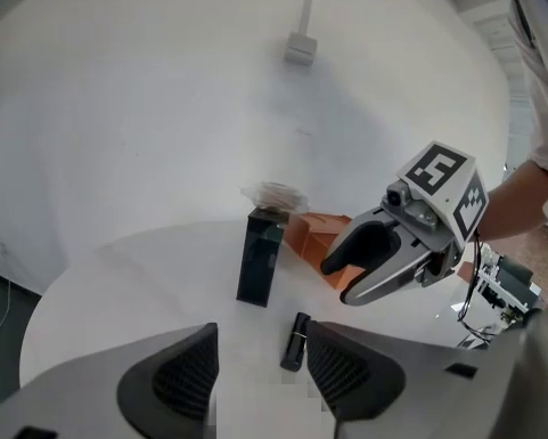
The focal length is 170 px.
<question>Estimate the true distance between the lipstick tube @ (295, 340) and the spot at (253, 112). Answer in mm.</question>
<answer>About 566mm.</answer>
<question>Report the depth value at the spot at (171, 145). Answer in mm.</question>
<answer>About 466mm.</answer>
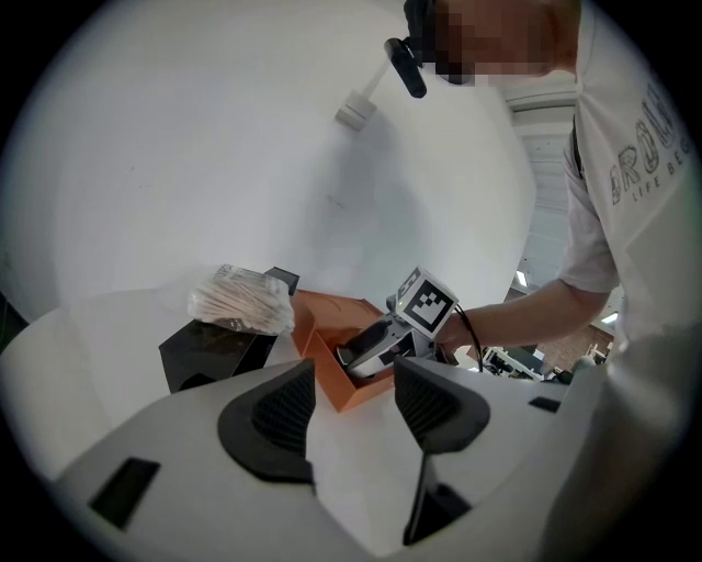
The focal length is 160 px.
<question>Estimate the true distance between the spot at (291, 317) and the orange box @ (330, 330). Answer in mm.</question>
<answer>About 189mm.</answer>
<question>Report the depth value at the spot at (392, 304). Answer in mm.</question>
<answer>About 265mm.</answer>
